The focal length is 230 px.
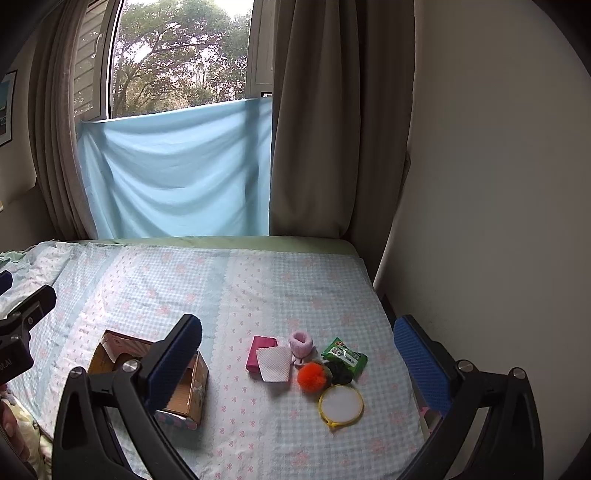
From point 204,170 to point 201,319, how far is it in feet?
2.49

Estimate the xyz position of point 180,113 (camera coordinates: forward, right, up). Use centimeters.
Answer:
(89.5, -56.6, 63.6)

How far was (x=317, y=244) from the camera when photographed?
1.02m

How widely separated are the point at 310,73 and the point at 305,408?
1043 millimetres

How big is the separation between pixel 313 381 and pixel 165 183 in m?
1.16

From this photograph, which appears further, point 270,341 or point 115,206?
point 115,206

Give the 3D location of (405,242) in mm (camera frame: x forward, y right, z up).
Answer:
(856, 452, -4)

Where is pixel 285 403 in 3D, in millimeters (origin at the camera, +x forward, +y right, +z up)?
(439, -25, -389)

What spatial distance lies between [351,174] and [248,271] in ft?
1.86

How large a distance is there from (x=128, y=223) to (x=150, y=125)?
636 millimetres

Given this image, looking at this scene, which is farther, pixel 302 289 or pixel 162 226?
pixel 162 226

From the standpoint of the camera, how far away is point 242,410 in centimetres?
41.3

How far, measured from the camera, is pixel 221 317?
654 mm

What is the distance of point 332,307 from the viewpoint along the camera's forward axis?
709 millimetres

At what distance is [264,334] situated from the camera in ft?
2.02

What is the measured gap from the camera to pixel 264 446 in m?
0.34

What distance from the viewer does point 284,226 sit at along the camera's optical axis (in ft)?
3.48

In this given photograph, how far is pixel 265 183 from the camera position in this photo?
3.753 feet

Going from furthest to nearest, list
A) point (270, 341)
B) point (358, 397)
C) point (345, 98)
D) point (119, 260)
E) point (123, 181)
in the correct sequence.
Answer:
point (123, 181) > point (119, 260) > point (345, 98) > point (270, 341) > point (358, 397)

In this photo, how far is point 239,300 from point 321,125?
68.8cm

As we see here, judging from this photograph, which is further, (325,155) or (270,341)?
(325,155)

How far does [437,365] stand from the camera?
65mm

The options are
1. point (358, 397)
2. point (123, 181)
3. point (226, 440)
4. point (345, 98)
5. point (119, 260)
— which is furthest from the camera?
point (123, 181)
